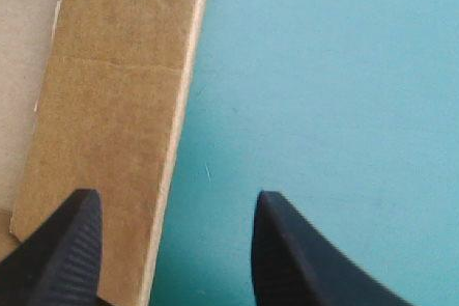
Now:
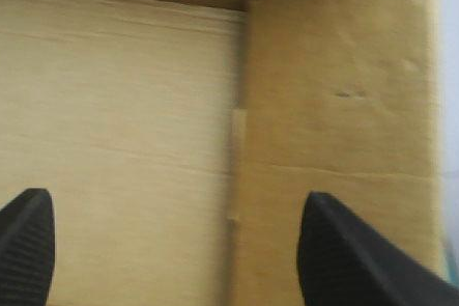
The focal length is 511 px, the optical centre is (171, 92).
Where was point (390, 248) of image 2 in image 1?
on the gripper
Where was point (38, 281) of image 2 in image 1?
on the gripper
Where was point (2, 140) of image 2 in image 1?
out of view
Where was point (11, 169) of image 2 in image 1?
out of view
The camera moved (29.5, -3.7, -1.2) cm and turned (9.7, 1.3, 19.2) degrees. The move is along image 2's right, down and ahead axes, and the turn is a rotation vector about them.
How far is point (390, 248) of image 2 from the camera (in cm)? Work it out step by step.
In image 1: it moves with the camera, so can't triangulate
Depth by eye ≈ 9.3 cm
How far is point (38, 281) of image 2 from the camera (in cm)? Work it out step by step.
In image 1: it moves with the camera, so can't triangulate
Depth by eye ≈ 10.9 cm
